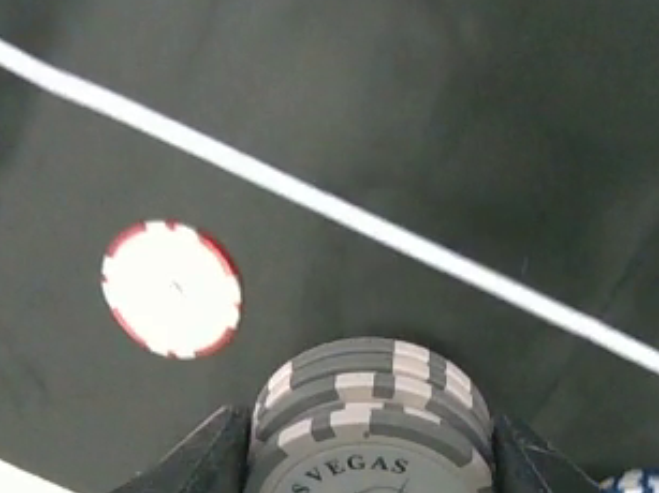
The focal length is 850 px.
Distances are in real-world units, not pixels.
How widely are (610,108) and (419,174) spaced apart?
0.168 ft

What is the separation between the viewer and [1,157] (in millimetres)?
245

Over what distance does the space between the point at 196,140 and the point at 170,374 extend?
73 millimetres

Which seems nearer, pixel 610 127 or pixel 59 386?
pixel 610 127

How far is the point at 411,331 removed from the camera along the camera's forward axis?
24.1 cm

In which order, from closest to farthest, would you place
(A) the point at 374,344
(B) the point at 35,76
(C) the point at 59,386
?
(A) the point at 374,344 → (B) the point at 35,76 → (C) the point at 59,386

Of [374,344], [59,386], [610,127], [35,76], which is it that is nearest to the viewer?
[374,344]

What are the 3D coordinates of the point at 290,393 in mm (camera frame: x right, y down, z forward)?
(-6, 23, 132)

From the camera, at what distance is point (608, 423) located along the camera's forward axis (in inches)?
9.41

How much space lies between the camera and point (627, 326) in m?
0.23

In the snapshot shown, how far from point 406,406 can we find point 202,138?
0.13 m

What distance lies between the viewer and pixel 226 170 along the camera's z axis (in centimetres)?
23.5

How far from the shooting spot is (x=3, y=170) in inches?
9.71

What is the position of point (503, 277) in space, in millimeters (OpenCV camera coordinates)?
(48, 9, 230)

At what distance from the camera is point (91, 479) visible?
27.8cm

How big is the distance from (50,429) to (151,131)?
0.11 metres

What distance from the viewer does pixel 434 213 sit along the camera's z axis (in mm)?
228

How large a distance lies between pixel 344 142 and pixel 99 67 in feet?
0.22

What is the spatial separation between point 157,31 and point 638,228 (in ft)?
0.44

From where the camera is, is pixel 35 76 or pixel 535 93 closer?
pixel 535 93

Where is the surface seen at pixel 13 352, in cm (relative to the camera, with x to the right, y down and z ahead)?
(-9.7, 3.3, 26.6)

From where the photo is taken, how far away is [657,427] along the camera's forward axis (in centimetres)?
23.7

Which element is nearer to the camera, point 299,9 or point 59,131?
point 299,9
